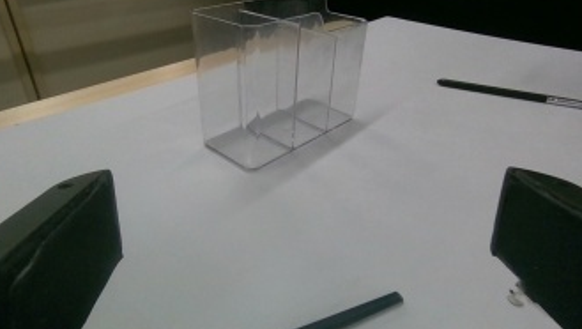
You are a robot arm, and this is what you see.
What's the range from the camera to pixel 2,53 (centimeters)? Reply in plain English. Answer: 112.6 cm.
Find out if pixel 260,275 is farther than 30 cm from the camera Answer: No
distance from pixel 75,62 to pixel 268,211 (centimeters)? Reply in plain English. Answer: Roughly 138.5 cm.
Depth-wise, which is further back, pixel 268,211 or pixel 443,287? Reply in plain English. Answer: That would be pixel 268,211.
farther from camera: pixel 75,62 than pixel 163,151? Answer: Yes
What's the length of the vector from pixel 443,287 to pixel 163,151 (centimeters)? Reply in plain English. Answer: About 20.8 cm.
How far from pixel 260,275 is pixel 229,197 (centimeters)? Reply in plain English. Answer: Around 6.7 cm.
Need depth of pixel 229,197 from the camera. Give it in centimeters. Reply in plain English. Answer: Its depth is about 24.5 cm.
